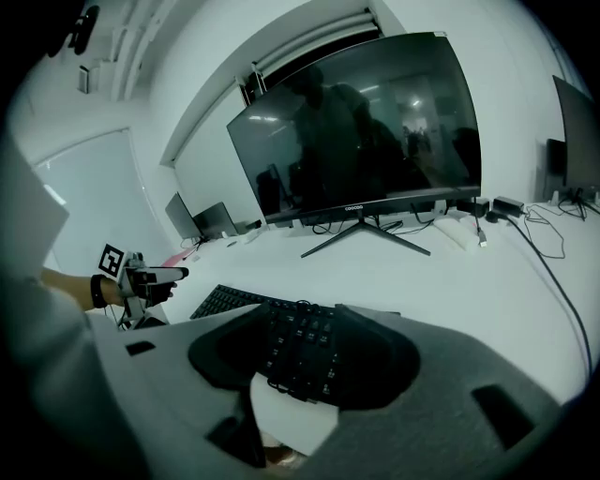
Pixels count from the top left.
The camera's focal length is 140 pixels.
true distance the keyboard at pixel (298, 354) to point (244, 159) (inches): 19.6
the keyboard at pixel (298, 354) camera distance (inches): 6.0
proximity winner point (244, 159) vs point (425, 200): point (425, 200)
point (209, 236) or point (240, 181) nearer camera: point (240, 181)
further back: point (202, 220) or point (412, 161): point (202, 220)
